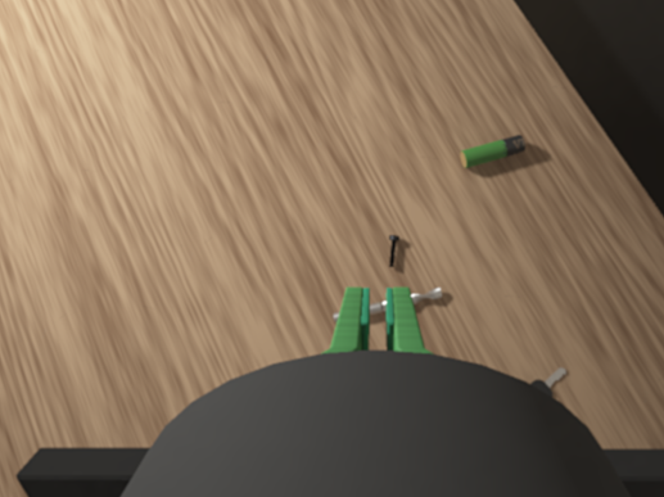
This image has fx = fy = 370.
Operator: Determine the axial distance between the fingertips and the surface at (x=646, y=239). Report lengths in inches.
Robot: 10.5 in
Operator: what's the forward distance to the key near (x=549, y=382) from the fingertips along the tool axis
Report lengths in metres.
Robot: 0.185 m
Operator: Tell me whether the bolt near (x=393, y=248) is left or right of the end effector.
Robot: right
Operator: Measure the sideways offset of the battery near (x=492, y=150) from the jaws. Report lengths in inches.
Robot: right: 5.1 in
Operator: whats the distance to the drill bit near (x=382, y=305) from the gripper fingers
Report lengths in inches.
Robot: 11.1 in
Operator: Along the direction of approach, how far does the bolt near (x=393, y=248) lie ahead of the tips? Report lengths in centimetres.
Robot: 26.2 cm
